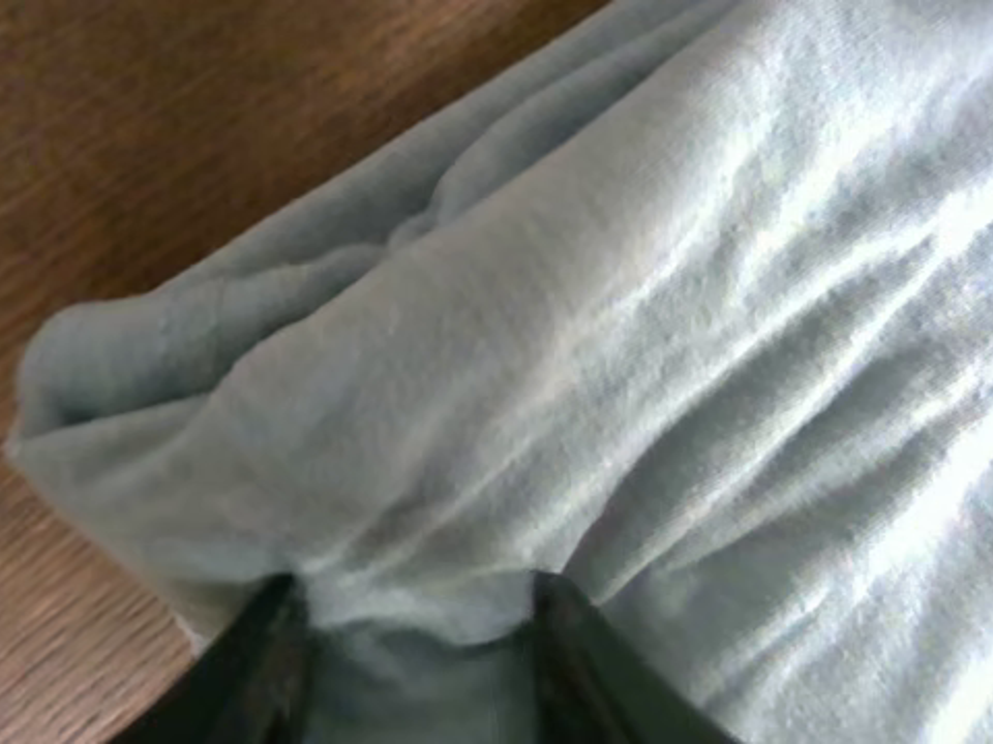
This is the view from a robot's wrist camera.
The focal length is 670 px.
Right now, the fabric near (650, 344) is 0.050 meters from the gripper tips.
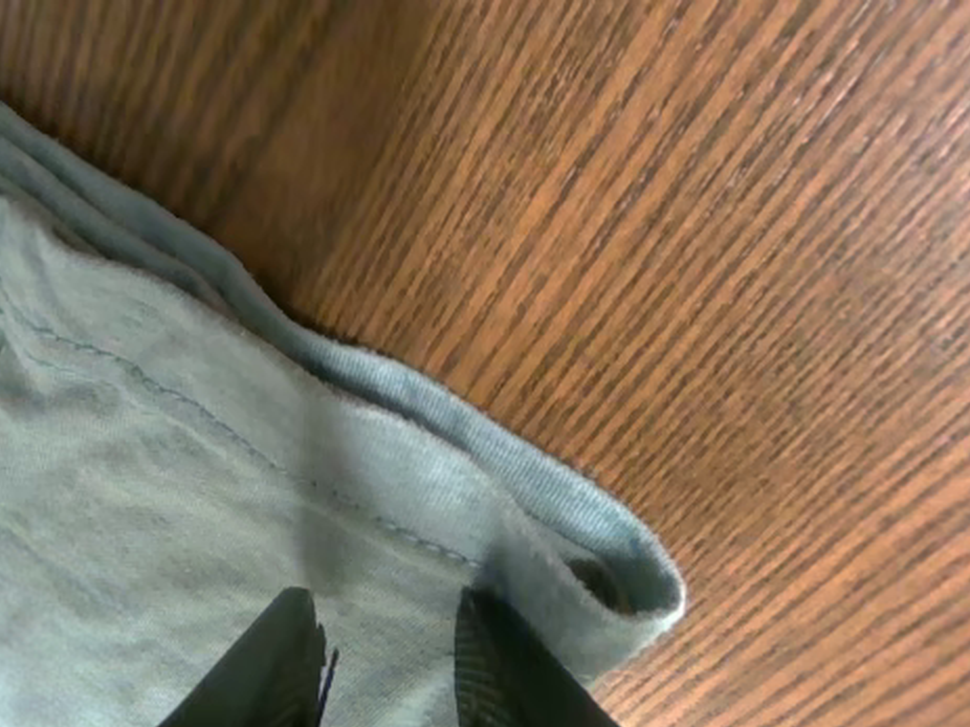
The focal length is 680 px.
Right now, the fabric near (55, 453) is 0.063 meters from the gripper tips.
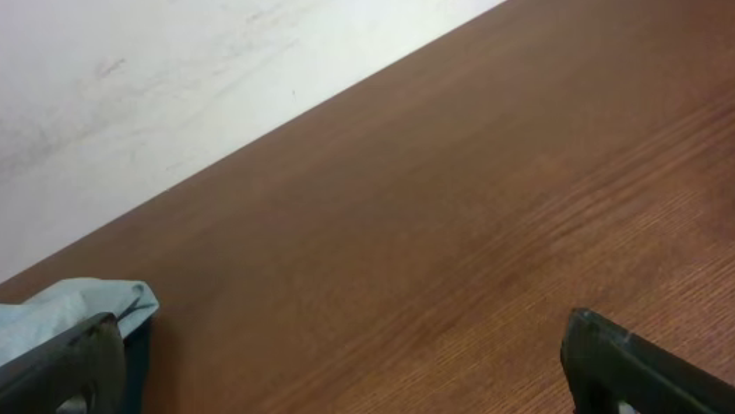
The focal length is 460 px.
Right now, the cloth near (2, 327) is 0.280 meters from the gripper tips.
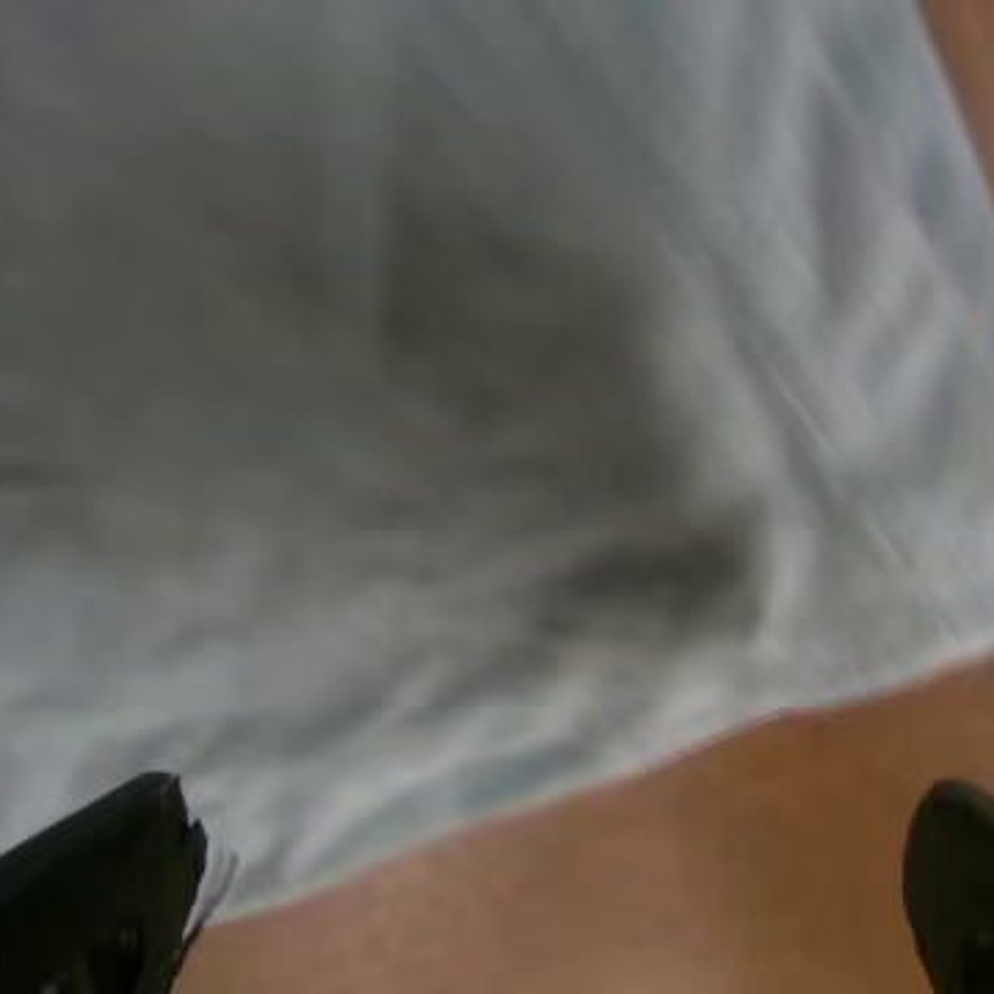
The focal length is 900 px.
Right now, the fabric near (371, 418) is 0.052 meters from the gripper tips.
